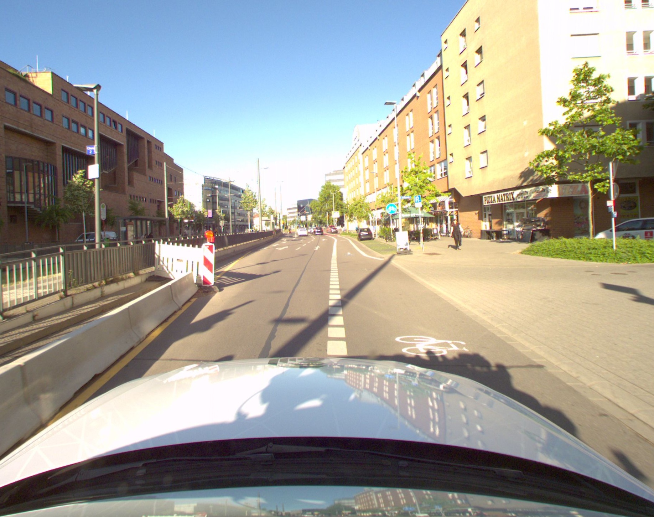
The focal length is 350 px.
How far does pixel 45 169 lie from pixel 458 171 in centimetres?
4277

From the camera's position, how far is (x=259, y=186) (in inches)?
1585

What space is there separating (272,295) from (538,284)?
21.1 ft

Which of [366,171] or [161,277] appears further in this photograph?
[366,171]

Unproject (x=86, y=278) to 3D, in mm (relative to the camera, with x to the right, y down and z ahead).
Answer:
(-5019, 420, 6748)

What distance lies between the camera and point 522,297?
7.59m

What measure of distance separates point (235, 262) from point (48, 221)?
3257cm

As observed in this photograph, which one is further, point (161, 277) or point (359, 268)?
point (359, 268)

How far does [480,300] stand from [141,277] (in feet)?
27.4

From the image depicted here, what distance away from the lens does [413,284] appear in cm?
1002

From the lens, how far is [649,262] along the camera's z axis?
12.4 metres

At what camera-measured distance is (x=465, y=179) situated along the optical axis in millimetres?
31511

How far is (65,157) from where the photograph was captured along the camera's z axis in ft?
134

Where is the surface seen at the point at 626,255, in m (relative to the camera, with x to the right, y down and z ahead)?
(9.96, -0.18, 12.79)

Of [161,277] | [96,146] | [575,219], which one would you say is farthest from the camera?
[575,219]

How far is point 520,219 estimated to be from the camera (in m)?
27.2

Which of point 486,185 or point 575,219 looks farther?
point 486,185

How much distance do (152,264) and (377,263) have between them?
937 centimetres

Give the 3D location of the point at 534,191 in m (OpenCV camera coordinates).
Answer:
(13.05, -4.28, 23.19)

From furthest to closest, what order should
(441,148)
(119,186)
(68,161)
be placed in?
1. (119,186)
2. (68,161)
3. (441,148)

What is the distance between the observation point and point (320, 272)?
12.3 meters

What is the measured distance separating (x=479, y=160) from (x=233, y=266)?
23.1 meters

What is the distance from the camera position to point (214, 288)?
8.57 meters
